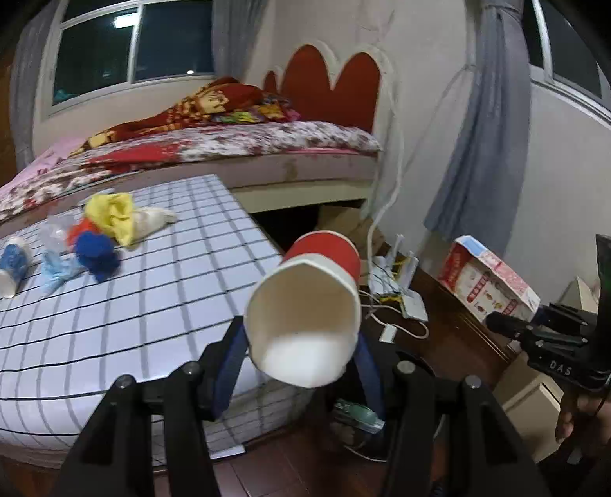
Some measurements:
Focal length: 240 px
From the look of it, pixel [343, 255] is thirteen centimetres from the camera.
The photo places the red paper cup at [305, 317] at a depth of eleven centimetres.
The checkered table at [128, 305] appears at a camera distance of twenty centimetres.
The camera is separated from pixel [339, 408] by forty-seven centimetres.
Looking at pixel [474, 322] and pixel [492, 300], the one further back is pixel [474, 322].
